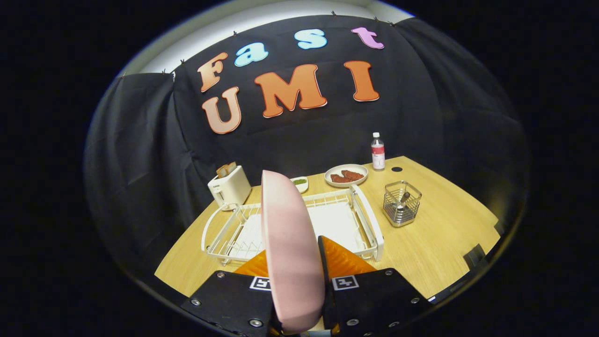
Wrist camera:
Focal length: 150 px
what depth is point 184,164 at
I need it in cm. The camera is 76.0 cm from point 184,164.
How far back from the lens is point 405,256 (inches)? About 9.0 in.
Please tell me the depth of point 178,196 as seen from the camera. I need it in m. Point 178,196 sits about 0.713 m away.
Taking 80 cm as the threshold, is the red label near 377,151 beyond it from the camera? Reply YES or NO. NO
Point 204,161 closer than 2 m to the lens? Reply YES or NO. YES
